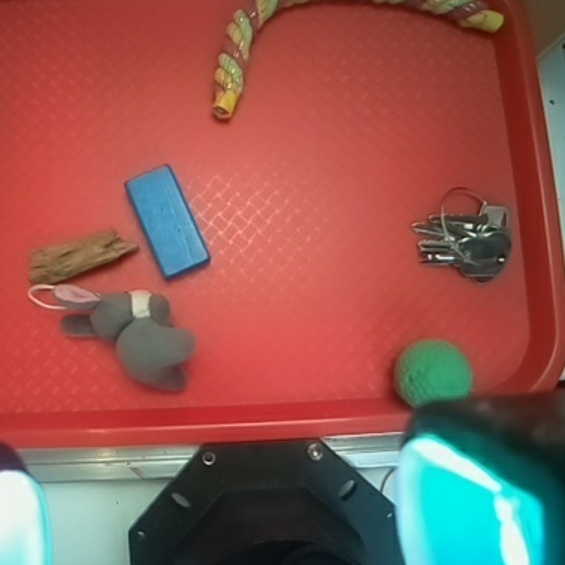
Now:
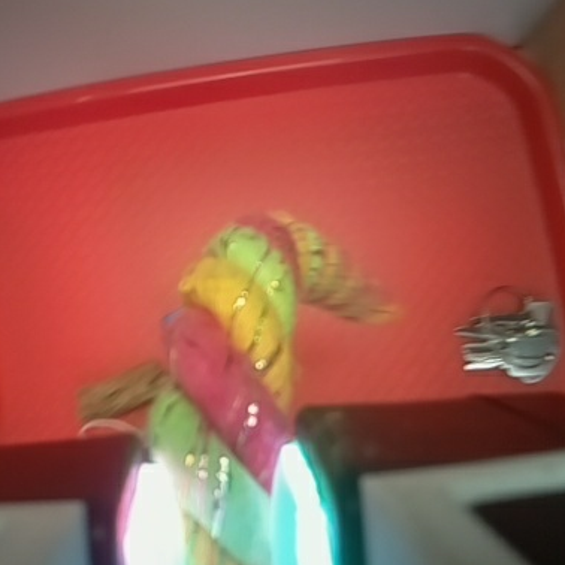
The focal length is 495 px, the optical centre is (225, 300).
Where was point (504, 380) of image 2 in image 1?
[456, 277]
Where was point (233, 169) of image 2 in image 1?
[210, 52]
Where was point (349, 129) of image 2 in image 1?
[327, 27]
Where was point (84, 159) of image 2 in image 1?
[63, 28]
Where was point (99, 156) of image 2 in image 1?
[78, 27]
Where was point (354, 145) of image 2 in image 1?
[331, 42]
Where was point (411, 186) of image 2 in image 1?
[382, 86]
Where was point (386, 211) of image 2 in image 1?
[356, 107]
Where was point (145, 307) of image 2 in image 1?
[108, 176]
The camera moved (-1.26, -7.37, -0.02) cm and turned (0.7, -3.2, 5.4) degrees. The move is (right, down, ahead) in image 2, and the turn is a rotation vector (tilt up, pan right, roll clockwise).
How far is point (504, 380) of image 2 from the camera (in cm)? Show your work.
In image 1: (456, 277)
Lens distortion: too large to triangulate
Estimated depth ≈ 30.1 cm
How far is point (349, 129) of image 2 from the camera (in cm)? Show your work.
In image 1: (327, 27)
Lens distortion: too large to triangulate
Estimated depth ≈ 32.3 cm
